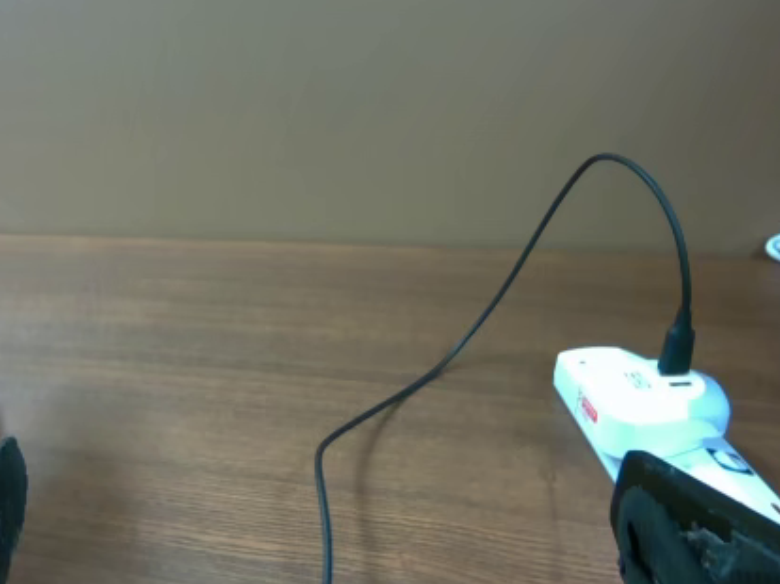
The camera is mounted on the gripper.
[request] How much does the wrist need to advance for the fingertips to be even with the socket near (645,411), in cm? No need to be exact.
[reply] 17 cm.
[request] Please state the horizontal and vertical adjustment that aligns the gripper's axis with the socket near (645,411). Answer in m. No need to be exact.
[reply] Right by 0.16 m and down by 0.13 m.
